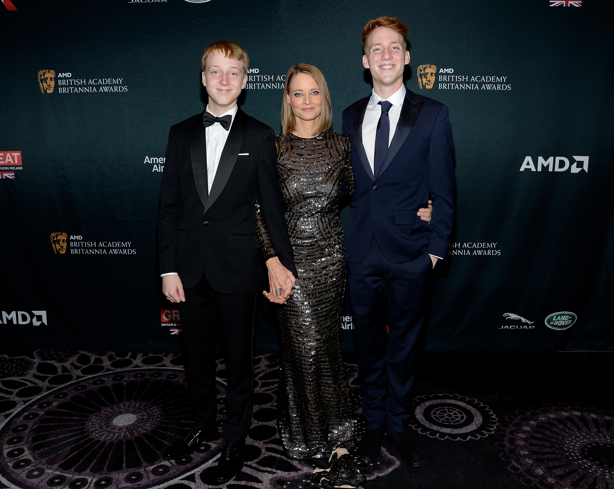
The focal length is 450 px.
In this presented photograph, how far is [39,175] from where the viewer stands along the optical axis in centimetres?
358

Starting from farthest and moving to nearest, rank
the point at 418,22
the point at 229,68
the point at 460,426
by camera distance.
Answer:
1. the point at 418,22
2. the point at 460,426
3. the point at 229,68

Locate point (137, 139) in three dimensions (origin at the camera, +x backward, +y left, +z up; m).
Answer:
(-3.50, 1.31, 0.81)

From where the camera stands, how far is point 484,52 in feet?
11.0

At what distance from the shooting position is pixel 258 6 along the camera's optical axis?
3.33 meters

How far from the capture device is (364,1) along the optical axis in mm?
3301

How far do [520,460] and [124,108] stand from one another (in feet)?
11.5

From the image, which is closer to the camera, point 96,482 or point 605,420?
point 96,482

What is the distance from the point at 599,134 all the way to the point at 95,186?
154 inches

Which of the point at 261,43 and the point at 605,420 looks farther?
the point at 261,43

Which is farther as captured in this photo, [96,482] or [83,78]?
[83,78]

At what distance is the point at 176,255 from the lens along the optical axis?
2.21 meters

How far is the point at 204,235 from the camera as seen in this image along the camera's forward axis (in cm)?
212

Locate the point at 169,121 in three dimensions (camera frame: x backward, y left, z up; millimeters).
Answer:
(-3477, 1057, 943)

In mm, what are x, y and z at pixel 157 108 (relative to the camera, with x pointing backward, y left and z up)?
(-3459, 1142, 1040)

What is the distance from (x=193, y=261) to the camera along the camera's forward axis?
7.06 feet

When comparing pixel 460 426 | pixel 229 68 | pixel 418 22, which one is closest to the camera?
pixel 229 68

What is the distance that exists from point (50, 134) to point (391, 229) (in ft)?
9.44

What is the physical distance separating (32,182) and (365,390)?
302 centimetres

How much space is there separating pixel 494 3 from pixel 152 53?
255cm

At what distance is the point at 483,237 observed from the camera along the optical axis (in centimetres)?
358

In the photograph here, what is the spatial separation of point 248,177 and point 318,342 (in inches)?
33.7

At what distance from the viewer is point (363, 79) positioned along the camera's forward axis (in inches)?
134
